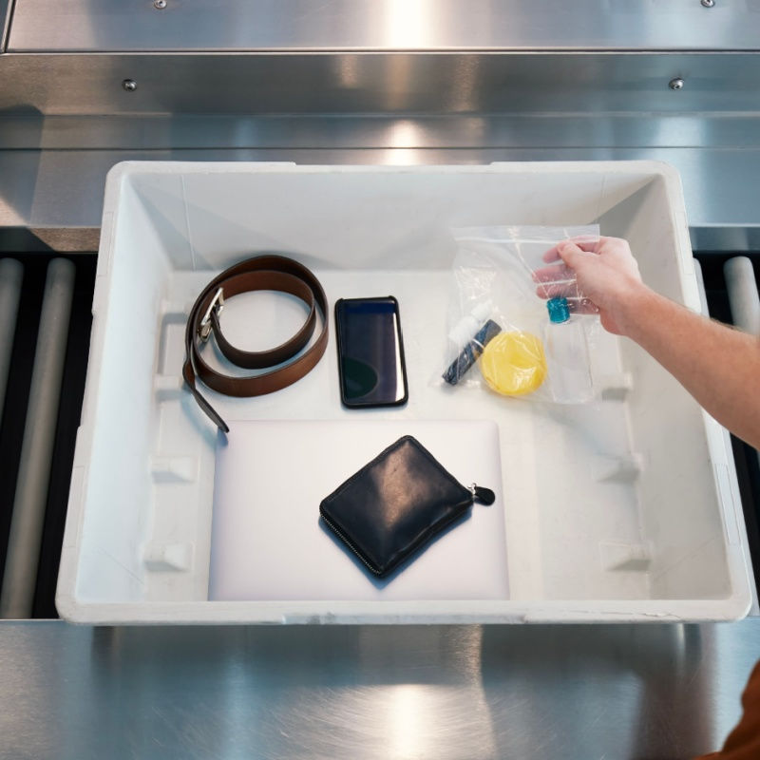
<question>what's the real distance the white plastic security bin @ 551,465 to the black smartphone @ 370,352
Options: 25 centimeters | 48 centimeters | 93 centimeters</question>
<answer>25 centimeters</answer>
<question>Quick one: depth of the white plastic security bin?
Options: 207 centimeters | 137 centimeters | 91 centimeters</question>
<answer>137 centimeters</answer>
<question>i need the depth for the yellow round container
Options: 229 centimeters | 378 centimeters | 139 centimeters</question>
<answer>139 centimeters</answer>
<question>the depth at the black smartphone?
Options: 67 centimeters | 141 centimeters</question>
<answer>141 centimeters</answer>
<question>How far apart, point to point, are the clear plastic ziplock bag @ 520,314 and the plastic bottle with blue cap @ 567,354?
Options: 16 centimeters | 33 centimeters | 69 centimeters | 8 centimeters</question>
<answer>8 centimeters</answer>
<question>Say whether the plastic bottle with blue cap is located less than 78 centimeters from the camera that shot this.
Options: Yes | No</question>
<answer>No</answer>
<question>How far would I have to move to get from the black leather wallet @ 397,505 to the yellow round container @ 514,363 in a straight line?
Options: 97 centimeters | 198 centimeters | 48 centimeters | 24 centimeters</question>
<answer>24 centimeters</answer>
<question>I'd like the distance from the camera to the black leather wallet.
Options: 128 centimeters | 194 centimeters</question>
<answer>128 centimeters</answer>
